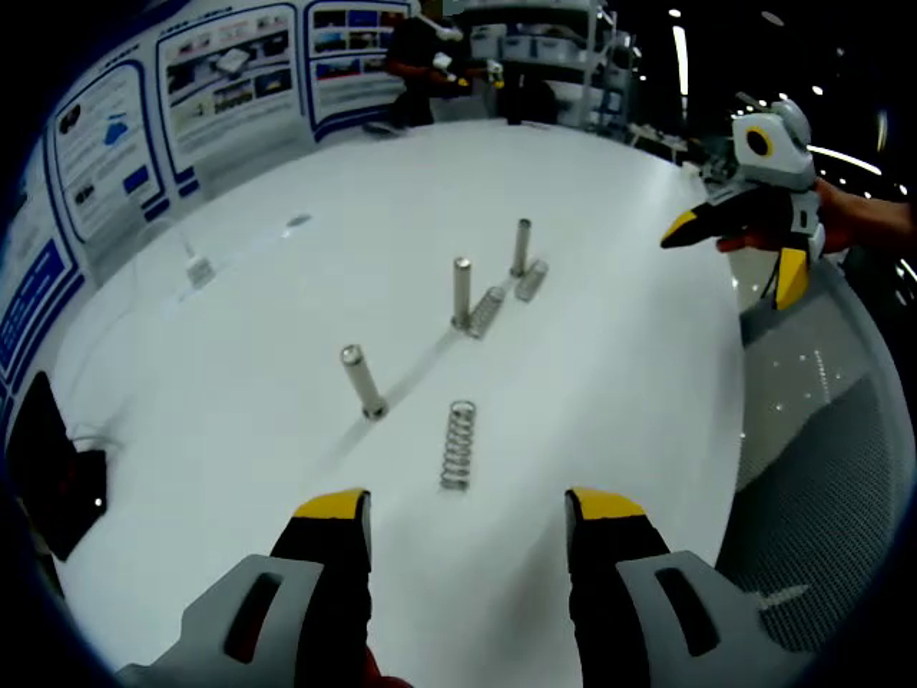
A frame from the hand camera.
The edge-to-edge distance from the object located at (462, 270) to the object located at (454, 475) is 2.5 inches.
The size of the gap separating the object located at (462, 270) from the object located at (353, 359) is 3.2 inches.
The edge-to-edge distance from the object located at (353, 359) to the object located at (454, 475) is 1.6 inches.
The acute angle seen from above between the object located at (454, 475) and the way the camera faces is 7°.
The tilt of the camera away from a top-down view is 42°.
